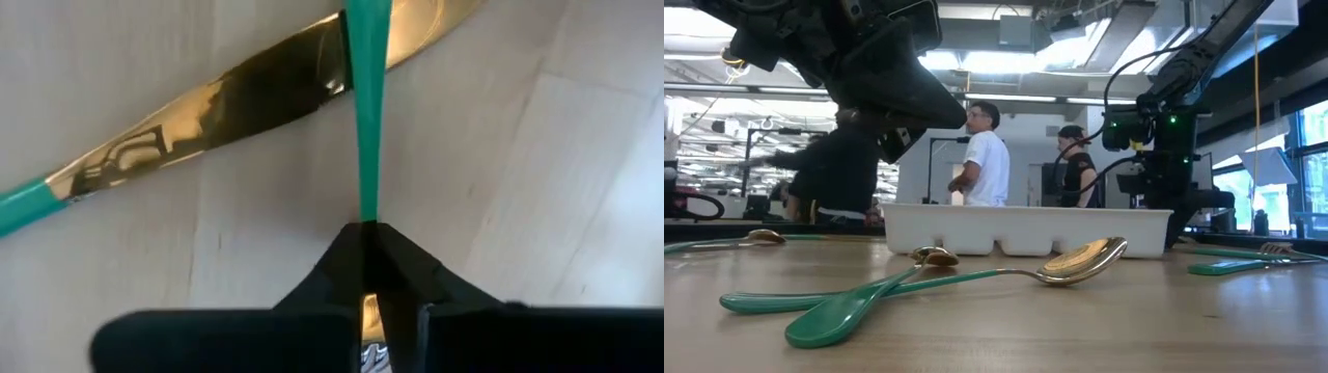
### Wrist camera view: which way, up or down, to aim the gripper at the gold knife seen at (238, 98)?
up

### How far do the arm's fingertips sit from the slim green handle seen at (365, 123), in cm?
approximately 3.9 centimetres

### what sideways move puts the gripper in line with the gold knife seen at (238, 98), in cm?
3.3 centimetres left

